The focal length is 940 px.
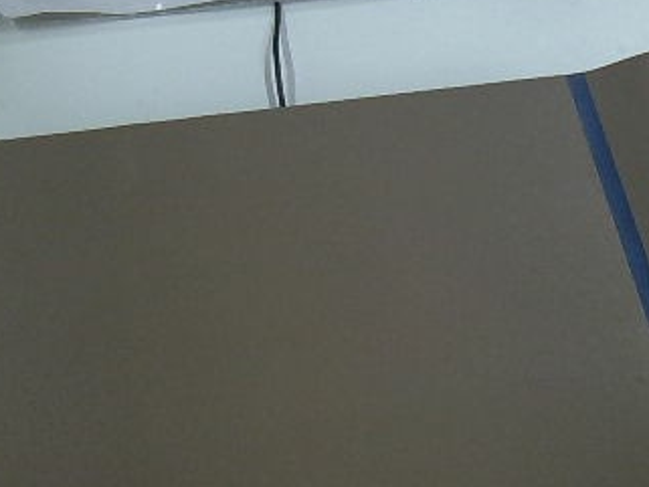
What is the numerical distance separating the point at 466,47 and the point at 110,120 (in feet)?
0.771

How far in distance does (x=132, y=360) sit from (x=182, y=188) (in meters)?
0.089

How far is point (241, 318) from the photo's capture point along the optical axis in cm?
43.2

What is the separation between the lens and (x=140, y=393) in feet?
1.363

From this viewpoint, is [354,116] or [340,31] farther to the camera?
[340,31]

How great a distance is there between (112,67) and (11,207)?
0.622 ft

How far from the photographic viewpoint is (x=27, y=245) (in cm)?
44.9

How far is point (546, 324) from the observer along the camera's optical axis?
43.0 centimetres

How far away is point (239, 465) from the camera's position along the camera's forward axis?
1.311 feet

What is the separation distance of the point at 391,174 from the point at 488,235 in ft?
0.187

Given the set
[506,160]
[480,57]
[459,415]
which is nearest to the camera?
[459,415]

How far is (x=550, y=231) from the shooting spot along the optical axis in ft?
1.487

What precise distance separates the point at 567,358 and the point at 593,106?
0.144 metres

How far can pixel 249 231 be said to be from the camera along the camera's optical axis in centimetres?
45.3

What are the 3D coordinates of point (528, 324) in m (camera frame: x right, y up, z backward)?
(0.095, -0.037, -0.430)

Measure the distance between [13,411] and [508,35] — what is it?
0.405m

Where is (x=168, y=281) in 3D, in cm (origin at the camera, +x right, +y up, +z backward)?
(-7.1, -1.8, -44.1)

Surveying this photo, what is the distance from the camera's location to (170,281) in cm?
44.1

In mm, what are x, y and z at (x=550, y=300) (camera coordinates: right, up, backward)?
(107, -26, -436)

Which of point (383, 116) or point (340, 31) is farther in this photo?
point (340, 31)

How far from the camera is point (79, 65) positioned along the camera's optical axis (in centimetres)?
62.3

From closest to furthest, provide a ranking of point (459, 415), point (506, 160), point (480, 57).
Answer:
point (459, 415)
point (506, 160)
point (480, 57)

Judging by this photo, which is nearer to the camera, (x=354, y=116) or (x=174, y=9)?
(x=354, y=116)
